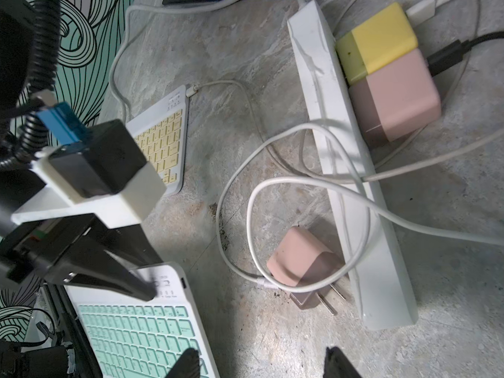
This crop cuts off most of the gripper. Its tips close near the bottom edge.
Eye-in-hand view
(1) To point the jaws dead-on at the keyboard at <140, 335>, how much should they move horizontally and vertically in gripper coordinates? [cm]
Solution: To line the gripper up with the keyboard at <140, 335> in its own frame, it should move 13 cm to the left and 14 cm down.
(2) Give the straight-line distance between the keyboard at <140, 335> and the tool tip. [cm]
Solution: The fingertips are 22 cm from the keyboard at <140, 335>.
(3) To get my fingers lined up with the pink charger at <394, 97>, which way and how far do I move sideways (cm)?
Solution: For the pink charger at <394, 97>: 9 cm to the right.
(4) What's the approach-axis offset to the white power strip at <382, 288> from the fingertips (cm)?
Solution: Around 4 cm to go.
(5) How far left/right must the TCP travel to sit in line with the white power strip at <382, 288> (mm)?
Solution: 65 mm to the right, roughly.
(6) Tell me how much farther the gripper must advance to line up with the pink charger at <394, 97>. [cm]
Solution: 11 cm ahead.
